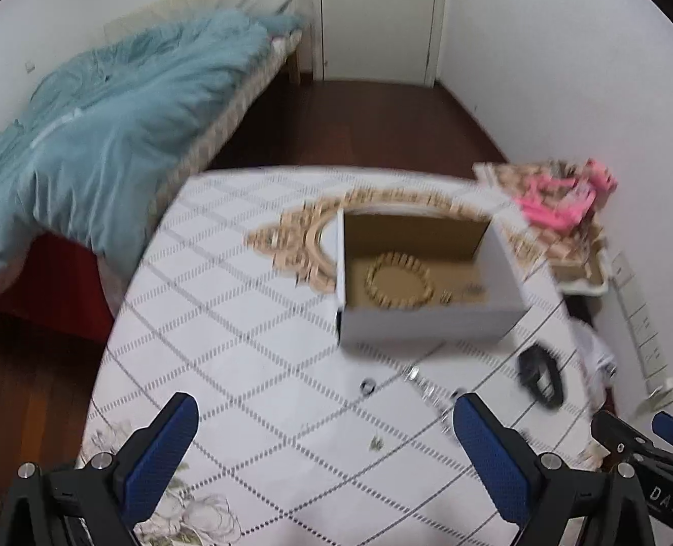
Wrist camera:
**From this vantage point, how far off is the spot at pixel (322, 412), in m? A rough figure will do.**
It's roughly 0.26 meters from the lens.

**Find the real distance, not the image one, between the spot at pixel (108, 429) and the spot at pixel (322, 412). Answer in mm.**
Straight line: 230 millimeters.

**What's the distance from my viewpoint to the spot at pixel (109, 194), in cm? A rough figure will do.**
Estimated at 33 centimeters.

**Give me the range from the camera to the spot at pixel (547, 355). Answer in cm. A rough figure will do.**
Around 28 centimeters.

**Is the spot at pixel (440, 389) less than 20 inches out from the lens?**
Yes

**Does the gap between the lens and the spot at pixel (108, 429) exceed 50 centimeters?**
No

